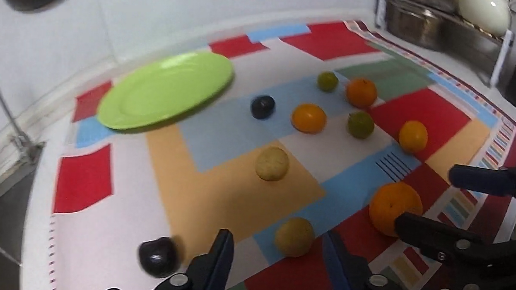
Query: Would you mind estimating how wide the yellowish fruit is? Round it.
Result: It measures about 1 inch.
Query: How far is it from the yellowish fruit at (294,236) over to the dark plum at (158,257)? Round it.
Result: approx 4 inches
